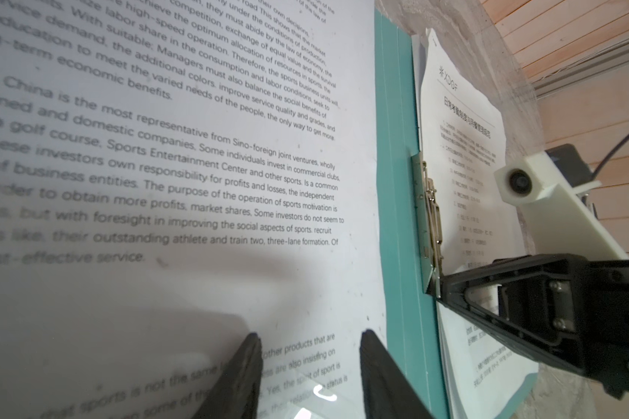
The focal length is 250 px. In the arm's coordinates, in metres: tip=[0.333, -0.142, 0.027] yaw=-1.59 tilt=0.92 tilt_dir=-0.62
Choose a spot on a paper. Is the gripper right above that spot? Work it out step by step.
Paper: at (169, 132)
Where the gripper would land: (286, 338)
Gap right in the picture ≈ -0.053 m
Gap up in the picture ≈ 0.072 m
Picture right, in the arm's axes = (cos(yaw), sin(yaw)) = (cos(-1.59), sin(-1.59)) = (-0.019, -1.000)
Picture up, in the arm's axes = (-sin(yaw), cos(yaw)) = (1.000, -0.019)
Move = gap right · picture right + gap up · picture up = -0.053 · (-0.019, -1.000) + 0.072 · (1.000, -0.019) = (0.073, 0.052) m
Target = tip + move = (0.333, -0.142) + (0.073, 0.052) = (0.406, -0.090) m
Distance to move = √(0.073² + 0.052²) = 0.090 m
Lined up (within 0.02 m)? 0.090 ≥ 0.02, so no
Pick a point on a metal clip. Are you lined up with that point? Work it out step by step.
Metal clip: at (425, 191)
Where the gripper would land: (286, 338)
Gap right in the picture ≈ 0.113 m
Gap up in the picture ≈ 0.078 m
Picture right, in the arm's axes = (cos(yaw), sin(yaw)) = (cos(-1.59), sin(-1.59)) = (-0.019, -1.000)
Picture up, in the arm's axes = (-sin(yaw), cos(yaw)) = (1.000, -0.019)
Move = gap right · picture right + gap up · picture up = 0.113 · (-0.019, -1.000) + 0.078 · (1.000, -0.019) = (0.076, -0.114) m
Target = tip + move = (0.333, -0.142) + (0.076, -0.114) = (0.409, -0.256) m
Distance to move = √(0.076² + (-0.114)²) = 0.137 m
Lined up (within 0.02 m)? 0.137 ≥ 0.02, so no
